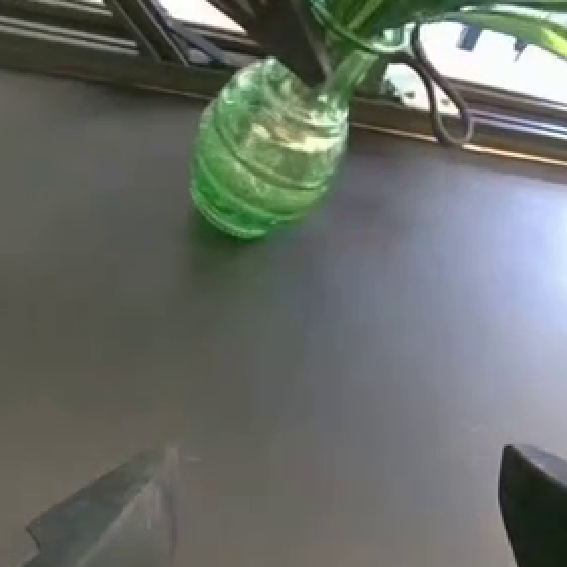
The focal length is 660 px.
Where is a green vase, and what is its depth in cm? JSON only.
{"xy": [275, 120], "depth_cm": 30.5}
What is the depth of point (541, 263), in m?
0.434
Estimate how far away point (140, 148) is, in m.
0.403
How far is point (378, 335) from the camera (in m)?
0.345
